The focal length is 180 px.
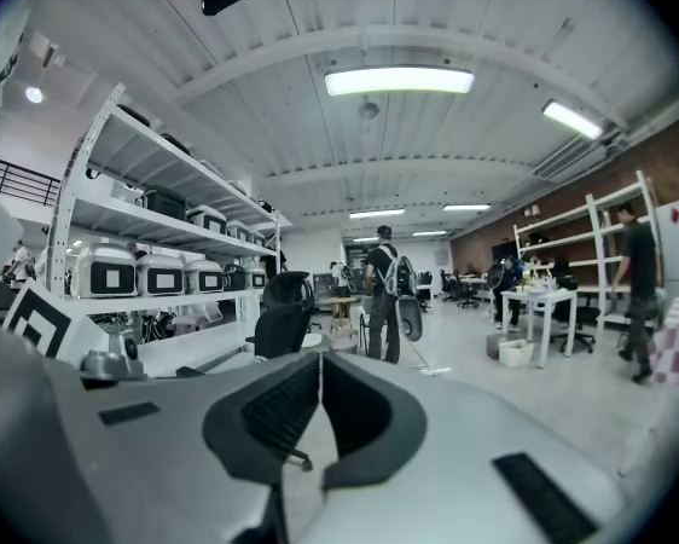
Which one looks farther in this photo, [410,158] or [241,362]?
[410,158]

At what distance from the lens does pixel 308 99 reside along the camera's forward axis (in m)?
1.36

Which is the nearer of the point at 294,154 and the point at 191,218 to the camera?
the point at 191,218

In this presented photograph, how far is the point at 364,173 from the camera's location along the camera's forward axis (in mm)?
2596

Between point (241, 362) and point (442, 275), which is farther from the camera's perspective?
point (442, 275)

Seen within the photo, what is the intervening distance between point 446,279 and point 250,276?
5.09 meters

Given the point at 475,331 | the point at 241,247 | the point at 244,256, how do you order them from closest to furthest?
the point at 241,247 → the point at 244,256 → the point at 475,331

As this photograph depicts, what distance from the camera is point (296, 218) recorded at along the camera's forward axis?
446.3 cm

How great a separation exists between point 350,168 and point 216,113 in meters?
1.97

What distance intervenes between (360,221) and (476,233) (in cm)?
331.4

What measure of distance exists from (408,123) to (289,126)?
143.8cm

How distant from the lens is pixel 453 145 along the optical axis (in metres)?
2.09

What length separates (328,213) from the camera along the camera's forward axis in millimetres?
4551

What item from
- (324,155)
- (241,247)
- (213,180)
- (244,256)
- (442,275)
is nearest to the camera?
(213,180)

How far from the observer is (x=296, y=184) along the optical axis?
9.054 ft

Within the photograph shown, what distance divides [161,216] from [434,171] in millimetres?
3340

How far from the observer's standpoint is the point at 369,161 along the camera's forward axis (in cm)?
252.4

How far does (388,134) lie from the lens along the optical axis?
195.1 centimetres

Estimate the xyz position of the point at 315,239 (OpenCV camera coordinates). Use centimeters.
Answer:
(-67.5, -92.3, 514.4)

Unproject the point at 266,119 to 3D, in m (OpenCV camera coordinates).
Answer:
(-0.781, -1.689, 1.522)

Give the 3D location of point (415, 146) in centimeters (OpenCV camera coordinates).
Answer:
(111.0, -175.4, 218.0)

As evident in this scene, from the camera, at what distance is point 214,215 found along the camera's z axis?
1.16m

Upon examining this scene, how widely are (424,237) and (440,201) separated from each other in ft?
4.39
